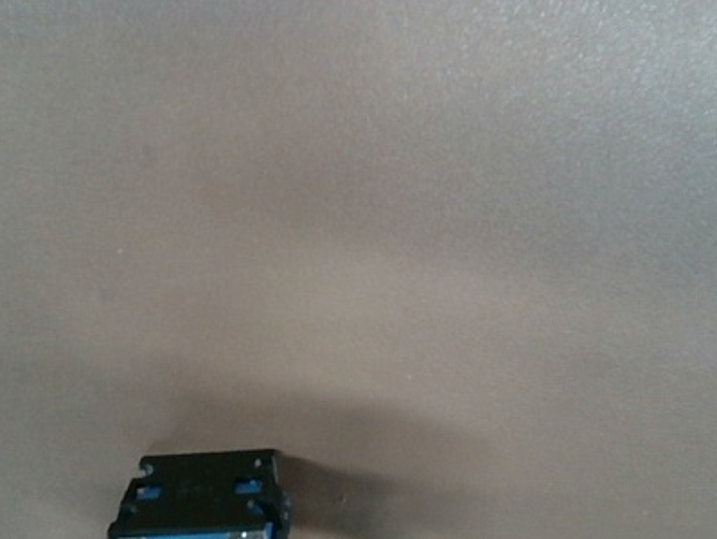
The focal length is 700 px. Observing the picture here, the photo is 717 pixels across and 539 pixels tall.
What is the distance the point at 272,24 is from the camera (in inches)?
5.00

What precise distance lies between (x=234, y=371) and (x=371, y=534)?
55mm

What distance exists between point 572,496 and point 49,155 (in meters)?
0.139

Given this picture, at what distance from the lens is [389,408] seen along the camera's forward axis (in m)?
0.156

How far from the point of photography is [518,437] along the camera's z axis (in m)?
0.160

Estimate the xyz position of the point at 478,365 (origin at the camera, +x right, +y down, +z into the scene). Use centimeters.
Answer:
(2.6, 2.1, 15.3)

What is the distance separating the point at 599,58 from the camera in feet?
0.434

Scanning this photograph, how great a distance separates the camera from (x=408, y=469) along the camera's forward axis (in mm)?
162

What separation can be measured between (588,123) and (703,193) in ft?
0.092

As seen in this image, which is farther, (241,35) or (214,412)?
(214,412)

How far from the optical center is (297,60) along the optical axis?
5.09 inches

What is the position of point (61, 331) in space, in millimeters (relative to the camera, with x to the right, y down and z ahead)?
(-64, 13, 145)

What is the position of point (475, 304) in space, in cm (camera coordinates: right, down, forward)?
(2.4, 0.8, 14.8)

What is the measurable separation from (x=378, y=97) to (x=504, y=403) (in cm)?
7.3

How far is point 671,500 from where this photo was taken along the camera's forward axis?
0.169 meters

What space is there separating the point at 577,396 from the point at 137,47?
0.117 meters

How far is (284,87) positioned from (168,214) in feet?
0.112

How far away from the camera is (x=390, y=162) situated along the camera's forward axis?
13.7cm

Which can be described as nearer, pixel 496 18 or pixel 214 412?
pixel 496 18

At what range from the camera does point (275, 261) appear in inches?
5.61

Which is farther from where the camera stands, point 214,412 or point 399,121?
point 214,412
